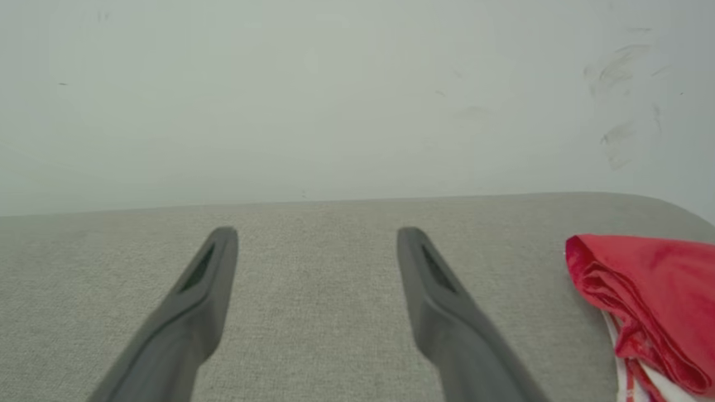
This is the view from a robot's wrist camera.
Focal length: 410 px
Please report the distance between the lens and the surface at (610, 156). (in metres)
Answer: From where the picture was taken, the surface at (610, 156) is about 0.640 m away.
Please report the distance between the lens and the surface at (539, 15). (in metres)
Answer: From where the picture was taken, the surface at (539, 15) is about 0.568 m away.
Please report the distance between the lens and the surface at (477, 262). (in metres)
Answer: From where the picture was taken, the surface at (477, 262) is about 0.357 m away.
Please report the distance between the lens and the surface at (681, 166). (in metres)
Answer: From where the picture was taken, the surface at (681, 166) is about 0.643 m away.
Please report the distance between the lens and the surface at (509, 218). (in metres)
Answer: From where the picture was taken, the surface at (509, 218) is about 0.437 m away.
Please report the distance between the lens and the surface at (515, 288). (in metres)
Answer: From where the picture was taken, the surface at (515, 288) is about 0.323 m away.
